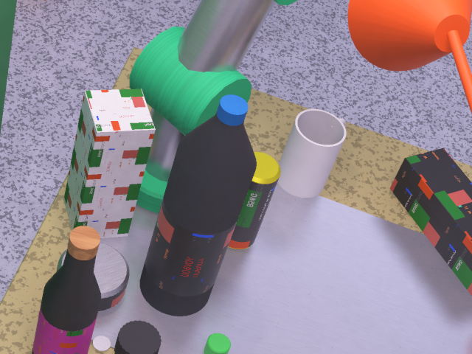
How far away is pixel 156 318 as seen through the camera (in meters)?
1.333

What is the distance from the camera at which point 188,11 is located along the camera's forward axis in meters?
3.089

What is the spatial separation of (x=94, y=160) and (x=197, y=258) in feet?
0.536

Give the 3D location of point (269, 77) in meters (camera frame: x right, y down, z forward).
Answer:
(0.089, -0.266, 2.979)

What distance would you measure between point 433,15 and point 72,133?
5.418 feet

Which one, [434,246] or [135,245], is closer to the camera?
[135,245]

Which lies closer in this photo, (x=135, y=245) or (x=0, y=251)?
(x=135, y=245)

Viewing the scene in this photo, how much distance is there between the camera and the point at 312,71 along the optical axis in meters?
3.037

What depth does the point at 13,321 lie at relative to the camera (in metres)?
1.284

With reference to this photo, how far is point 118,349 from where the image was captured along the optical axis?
1.269 m

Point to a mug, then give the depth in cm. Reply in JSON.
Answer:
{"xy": [309, 156], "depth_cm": 147.4}

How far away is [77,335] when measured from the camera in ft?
3.820

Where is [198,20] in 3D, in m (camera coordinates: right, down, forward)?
(-0.044, -0.184, 1.312)

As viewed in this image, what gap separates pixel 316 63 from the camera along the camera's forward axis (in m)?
3.065

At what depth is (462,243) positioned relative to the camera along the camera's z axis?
1.471 meters

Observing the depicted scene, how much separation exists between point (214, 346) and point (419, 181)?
0.402 m

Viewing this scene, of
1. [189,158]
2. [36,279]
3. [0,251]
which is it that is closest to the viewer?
[189,158]

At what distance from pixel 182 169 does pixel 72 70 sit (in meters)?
1.684
